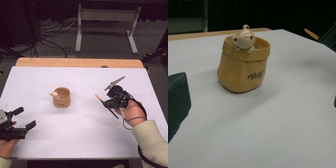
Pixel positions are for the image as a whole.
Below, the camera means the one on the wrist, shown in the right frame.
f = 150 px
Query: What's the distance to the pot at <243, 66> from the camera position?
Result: 9 inches
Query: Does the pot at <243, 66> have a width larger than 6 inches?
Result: no
